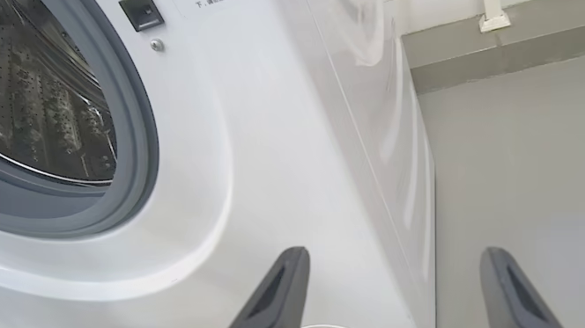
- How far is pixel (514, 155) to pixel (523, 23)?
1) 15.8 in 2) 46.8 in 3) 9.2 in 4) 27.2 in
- 1
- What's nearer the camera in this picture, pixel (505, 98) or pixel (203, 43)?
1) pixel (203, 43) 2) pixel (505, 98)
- 1
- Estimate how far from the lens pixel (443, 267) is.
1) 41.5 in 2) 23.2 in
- 2
